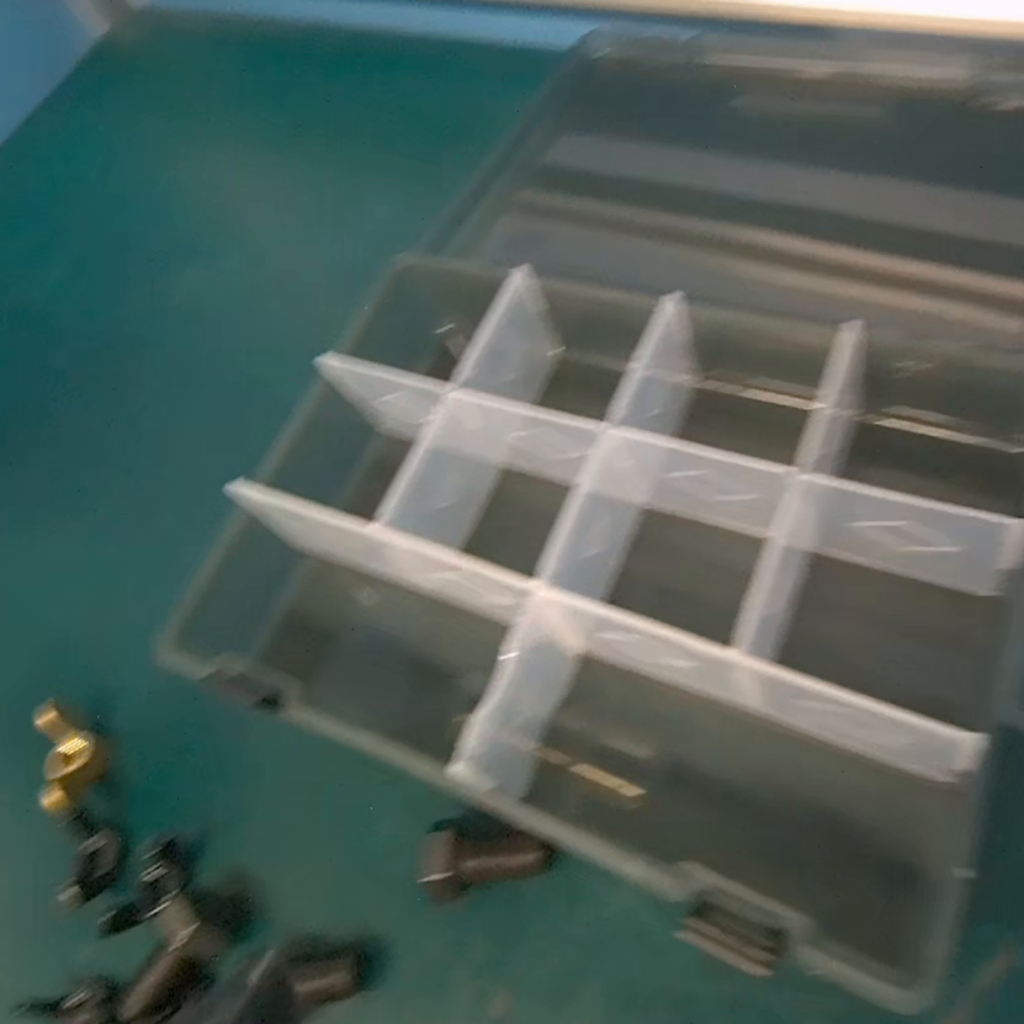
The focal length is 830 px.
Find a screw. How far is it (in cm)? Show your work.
Location: (462, 860)
Opposite edges: (420, 872), (530, 837)
Size in pixels = √((530 - 420)² + (872 - 837)²) = 115 px
Actual size ≈ 4.0 cm
Depth = focal length · actual size / size in pixels = 830 · 4.0 / 115 = 28.9 cm
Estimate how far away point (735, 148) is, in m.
0.435
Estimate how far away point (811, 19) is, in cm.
38.8
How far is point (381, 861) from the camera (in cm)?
31.5
